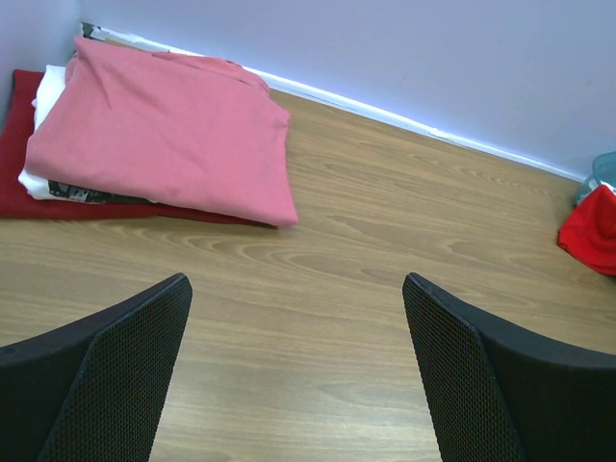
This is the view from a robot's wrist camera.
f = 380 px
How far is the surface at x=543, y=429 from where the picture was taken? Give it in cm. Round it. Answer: 6 centimeters
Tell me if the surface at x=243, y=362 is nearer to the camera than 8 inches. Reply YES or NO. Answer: NO
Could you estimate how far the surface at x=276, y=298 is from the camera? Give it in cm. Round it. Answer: 42 centimeters
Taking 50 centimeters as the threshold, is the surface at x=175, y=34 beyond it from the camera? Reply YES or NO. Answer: YES
